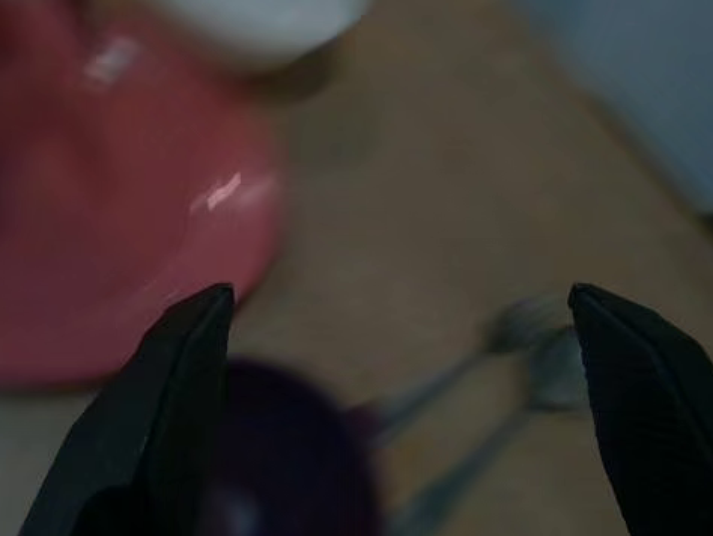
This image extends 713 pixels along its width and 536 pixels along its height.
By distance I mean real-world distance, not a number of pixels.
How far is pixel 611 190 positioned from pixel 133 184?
35.3cm

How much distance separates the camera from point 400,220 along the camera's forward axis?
0.346m

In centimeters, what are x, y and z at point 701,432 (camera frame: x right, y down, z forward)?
(4.0, 1.9, 7.3)

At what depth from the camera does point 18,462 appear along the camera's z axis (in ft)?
0.670

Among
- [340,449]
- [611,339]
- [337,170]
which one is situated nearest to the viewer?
[611,339]

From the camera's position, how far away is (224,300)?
0.334 ft

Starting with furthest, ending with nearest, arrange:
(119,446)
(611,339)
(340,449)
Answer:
(340,449) → (611,339) → (119,446)

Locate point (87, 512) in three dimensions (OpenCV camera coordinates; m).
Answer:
(-0.027, 0.024, 0.062)

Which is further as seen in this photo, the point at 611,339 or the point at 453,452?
the point at 453,452

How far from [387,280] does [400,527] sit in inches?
4.63

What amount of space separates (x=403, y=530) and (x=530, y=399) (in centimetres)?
10.2

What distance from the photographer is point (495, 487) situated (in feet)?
0.919

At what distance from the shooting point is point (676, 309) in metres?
0.416

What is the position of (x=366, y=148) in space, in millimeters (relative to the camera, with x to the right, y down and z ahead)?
(6, -73, 367)

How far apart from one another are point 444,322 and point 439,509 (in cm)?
9.3

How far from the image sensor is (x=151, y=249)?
26.1 centimetres

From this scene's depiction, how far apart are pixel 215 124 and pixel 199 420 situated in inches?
9.63

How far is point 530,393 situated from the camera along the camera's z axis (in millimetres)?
318

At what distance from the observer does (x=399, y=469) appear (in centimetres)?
26.3

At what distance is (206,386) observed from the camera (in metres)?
0.090

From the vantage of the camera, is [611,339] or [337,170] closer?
[611,339]

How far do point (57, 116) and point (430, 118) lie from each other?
23.7 cm

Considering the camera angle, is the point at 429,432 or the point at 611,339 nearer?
the point at 611,339
